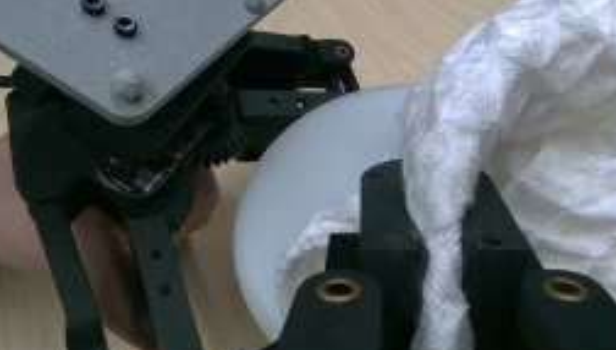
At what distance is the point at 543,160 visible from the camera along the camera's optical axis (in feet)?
0.381

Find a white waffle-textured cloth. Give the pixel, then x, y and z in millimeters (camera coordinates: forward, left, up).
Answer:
[602, 148], at (117, -69, 6)

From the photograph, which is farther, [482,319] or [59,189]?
[59,189]

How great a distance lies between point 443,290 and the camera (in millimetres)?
79

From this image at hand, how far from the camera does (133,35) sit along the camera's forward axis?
10.4 centimetres

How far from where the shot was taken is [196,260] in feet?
0.855

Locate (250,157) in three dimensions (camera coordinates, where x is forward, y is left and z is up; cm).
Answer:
(20.1, 2.1, 0.6)

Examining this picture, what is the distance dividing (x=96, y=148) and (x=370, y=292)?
10.0 centimetres

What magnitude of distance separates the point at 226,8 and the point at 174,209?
6.5 cm

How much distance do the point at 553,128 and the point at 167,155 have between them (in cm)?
10.1

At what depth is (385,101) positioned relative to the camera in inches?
5.43

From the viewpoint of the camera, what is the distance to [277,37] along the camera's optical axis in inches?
7.09

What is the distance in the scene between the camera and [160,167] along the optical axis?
0.491 ft

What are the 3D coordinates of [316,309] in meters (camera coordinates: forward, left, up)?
(0.067, -0.001, -0.017)

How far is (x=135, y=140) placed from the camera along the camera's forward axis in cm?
13.8

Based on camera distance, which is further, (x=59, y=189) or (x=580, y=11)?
(x=59, y=189)

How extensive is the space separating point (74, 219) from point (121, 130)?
34 millimetres

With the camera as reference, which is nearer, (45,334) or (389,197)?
(389,197)
